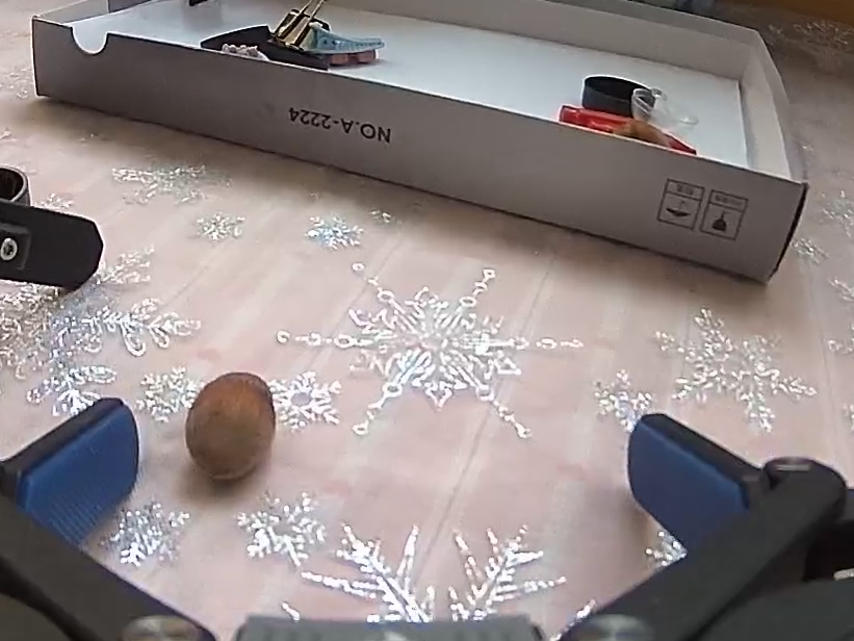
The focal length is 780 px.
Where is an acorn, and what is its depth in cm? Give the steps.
Pixel: (229, 421)
Edge pixels: (185, 427), (275, 427)
Span in pixels = 275 - 185 = 90 px
Physical span: about 1.8 cm
Distance from the camera = focal length * physical span / span in pixels = 780 * 1.8 / 90 = 15.6 cm
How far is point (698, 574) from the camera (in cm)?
6.5
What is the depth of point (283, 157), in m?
0.276
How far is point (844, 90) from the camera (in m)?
0.434
